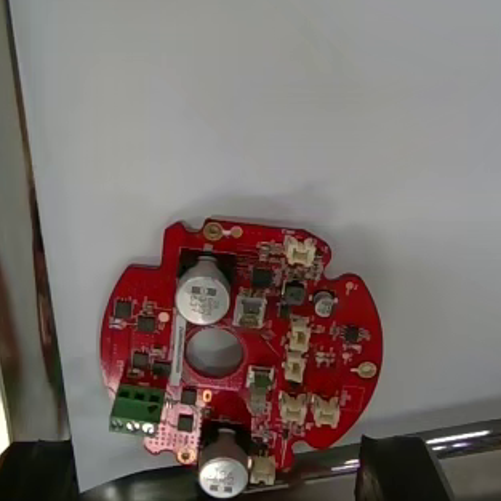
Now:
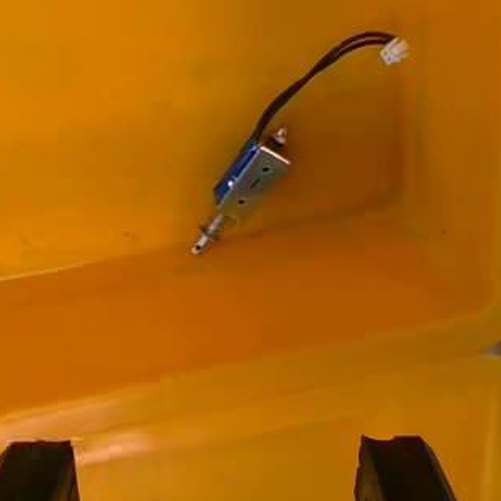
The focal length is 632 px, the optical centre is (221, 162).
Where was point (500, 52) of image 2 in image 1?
out of view
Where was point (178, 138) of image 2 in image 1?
out of view
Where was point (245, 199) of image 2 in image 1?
out of view
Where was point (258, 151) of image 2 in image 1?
out of view
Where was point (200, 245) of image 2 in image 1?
out of view
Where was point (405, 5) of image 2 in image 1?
out of view
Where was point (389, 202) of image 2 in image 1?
out of view
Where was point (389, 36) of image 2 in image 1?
out of view
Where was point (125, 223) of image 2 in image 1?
out of view
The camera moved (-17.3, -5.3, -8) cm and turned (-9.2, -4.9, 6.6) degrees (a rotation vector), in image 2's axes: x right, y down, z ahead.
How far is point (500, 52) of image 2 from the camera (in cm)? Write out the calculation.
Same point in image 1: out of view, so can't triangulate
Estimated depth ≈ 16.5 cm
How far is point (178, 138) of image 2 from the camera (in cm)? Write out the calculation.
Same point in image 1: out of view, so can't triangulate
Estimated depth ≈ 22.7 cm
